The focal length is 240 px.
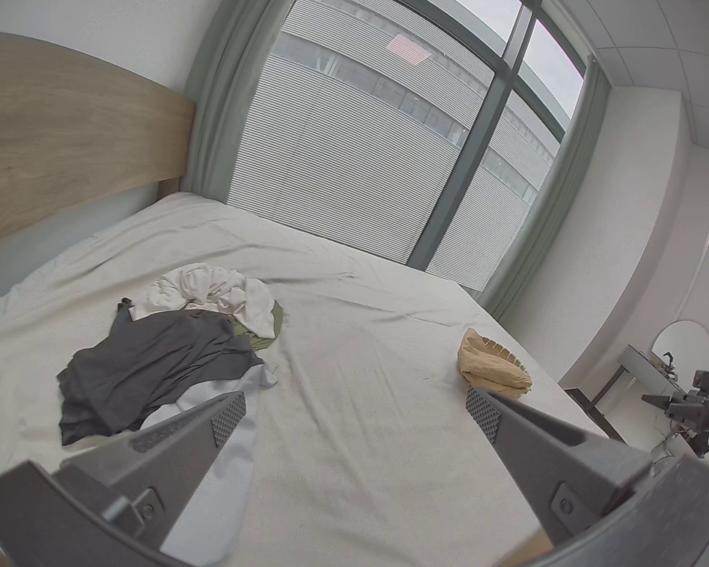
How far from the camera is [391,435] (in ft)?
1.377

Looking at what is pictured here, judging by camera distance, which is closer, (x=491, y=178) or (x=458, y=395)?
(x=458, y=395)

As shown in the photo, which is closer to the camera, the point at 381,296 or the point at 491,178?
the point at 381,296

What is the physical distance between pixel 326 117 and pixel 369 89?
31.2 cm

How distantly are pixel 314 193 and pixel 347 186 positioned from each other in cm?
21.1

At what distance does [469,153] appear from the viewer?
1.372m

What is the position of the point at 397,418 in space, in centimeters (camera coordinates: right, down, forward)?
(9.2, 28.7, 46.5)

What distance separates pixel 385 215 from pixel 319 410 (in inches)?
53.17

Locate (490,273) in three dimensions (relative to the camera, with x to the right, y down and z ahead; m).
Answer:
(1.183, -0.081, 1.909)

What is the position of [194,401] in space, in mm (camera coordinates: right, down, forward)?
(-232, 173, 285)

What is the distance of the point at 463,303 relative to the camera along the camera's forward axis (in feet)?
4.526

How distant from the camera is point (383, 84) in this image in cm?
112.7

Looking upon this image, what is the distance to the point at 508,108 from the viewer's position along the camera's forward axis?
1.270 metres

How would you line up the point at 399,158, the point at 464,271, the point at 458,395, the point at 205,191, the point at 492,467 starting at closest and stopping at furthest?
the point at 492,467, the point at 458,395, the point at 205,191, the point at 399,158, the point at 464,271

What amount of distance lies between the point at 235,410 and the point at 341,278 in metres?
0.866

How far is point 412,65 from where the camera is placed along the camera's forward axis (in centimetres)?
109.2

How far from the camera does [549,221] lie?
5.397 ft

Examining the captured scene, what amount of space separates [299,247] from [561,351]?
2.098 meters

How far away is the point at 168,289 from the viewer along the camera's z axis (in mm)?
406

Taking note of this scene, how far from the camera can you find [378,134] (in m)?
1.276

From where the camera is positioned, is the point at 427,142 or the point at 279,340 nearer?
the point at 279,340

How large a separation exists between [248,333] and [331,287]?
15.68 inches

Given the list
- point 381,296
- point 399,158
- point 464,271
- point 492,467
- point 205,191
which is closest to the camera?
point 492,467
